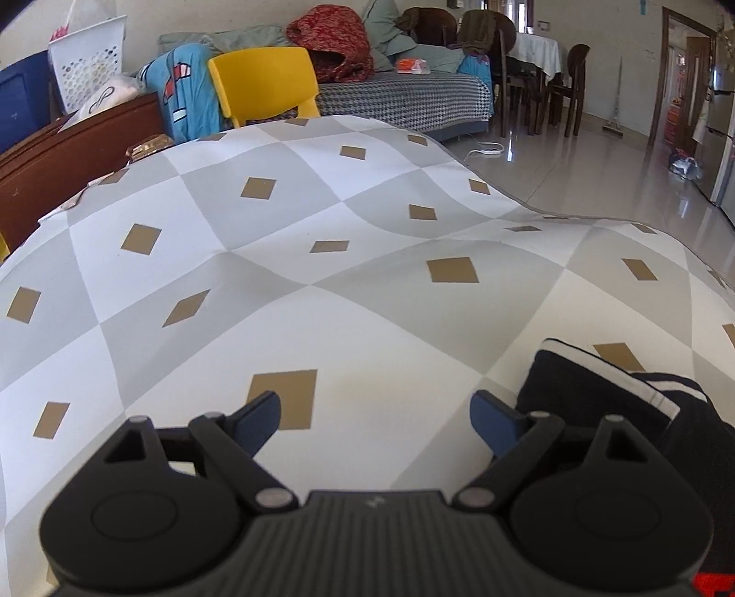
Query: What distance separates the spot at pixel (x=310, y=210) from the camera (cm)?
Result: The camera is 48 centimeters from the spot at pixel (x=310, y=210).
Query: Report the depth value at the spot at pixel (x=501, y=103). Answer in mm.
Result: I'd say 1721 millimeters.
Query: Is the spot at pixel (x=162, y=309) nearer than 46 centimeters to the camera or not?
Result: Yes.
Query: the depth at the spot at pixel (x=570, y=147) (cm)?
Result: Close to 193 centimeters.
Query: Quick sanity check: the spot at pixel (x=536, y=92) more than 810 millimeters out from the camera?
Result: Yes.
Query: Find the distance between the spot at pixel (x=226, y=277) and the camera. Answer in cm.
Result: I'd say 33 centimeters.
